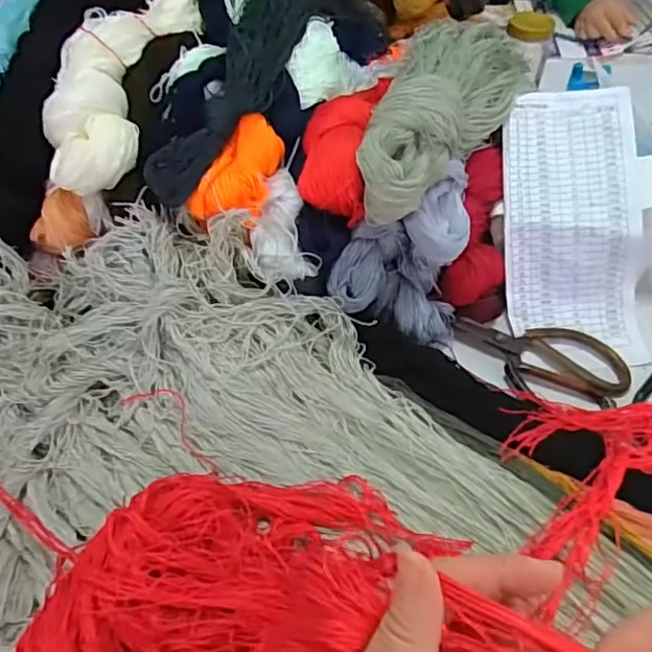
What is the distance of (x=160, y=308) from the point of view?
18.09 inches

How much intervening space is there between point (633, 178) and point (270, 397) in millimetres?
394

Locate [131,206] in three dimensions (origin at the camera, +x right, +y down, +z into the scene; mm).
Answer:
(-162, -100, 489)

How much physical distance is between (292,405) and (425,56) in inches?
13.43

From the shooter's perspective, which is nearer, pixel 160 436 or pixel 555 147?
pixel 160 436

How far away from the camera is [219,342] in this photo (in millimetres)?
465

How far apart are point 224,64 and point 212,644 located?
430mm

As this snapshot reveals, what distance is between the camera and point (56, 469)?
0.444 m

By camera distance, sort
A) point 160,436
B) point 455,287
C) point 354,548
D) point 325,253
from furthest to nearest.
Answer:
1. point 455,287
2. point 325,253
3. point 160,436
4. point 354,548

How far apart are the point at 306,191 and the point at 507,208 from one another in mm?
205

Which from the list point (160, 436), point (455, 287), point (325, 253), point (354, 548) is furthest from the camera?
point (455, 287)

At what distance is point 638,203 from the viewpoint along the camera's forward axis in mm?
542

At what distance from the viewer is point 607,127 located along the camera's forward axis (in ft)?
1.854

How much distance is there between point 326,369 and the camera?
1.566 ft

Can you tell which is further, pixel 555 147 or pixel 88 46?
pixel 555 147

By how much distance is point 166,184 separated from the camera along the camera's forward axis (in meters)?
0.472

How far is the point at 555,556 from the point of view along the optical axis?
0.390 meters

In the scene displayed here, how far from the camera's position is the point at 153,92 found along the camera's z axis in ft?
1.671

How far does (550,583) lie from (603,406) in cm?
34.0

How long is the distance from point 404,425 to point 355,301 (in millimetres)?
115

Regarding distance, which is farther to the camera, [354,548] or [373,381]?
[373,381]

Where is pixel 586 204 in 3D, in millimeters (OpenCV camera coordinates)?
(246, -115, 555)

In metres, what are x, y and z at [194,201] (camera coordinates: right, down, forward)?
(-0.109, -0.104, 0.489)
